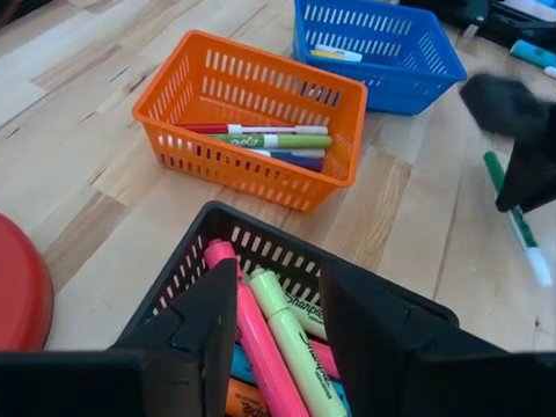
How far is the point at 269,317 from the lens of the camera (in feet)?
0.68

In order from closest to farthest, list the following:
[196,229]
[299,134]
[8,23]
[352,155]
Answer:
1. [196,229]
2. [352,155]
3. [299,134]
4. [8,23]

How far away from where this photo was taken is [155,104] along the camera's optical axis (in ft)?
0.89

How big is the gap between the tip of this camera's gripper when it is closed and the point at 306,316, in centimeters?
12.7

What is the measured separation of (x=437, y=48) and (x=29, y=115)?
1.240ft

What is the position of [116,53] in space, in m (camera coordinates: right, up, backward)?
(-0.156, 0.149, -0.350)

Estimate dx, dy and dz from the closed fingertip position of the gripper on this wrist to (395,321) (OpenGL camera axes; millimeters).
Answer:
(21, -1, 39)

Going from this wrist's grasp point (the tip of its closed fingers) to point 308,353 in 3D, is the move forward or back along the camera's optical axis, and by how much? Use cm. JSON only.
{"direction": "forward", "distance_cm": 8.8}

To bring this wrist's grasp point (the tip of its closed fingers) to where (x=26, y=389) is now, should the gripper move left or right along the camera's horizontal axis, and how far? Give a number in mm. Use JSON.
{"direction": "left", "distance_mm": 25}

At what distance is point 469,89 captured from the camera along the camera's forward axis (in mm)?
253

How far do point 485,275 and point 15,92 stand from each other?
0.41 meters

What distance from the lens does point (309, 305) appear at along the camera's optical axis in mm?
232

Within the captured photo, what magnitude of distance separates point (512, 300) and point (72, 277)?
313mm

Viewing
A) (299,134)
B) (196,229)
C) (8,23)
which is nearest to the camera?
(196,229)

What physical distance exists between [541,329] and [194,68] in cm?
33.6

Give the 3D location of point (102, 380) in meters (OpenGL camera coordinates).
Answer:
(-0.017, -0.016, -0.034)

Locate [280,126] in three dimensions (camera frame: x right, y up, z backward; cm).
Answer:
(0.2, 6.8, -31.3)

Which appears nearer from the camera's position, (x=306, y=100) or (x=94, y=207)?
(x=94, y=207)

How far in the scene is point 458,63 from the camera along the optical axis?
1.155 feet

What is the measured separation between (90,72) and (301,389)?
31.4 cm

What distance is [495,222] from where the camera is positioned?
33.6cm

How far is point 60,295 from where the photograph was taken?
0.713 feet

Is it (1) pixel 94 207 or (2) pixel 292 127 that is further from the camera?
(2) pixel 292 127

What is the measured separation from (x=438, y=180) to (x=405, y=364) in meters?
0.32

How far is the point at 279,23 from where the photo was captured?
439 mm

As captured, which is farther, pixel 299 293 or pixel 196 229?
pixel 299 293

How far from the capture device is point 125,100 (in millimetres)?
318
